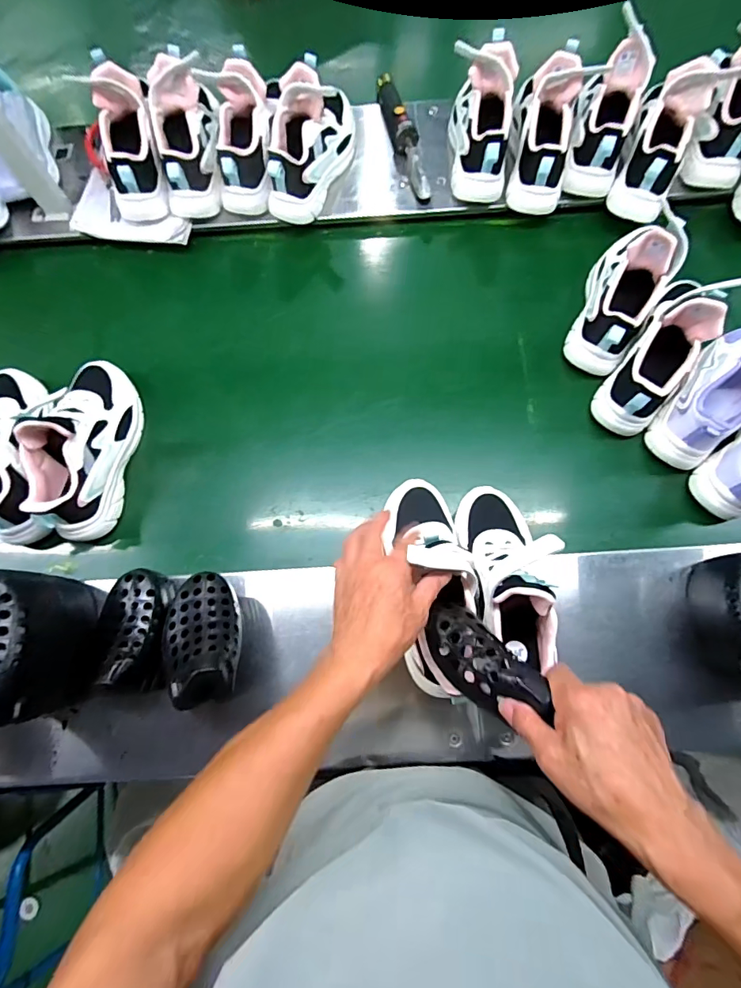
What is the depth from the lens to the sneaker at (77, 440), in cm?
61.6
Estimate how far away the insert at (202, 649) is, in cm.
46.9
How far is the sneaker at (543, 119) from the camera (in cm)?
67.5
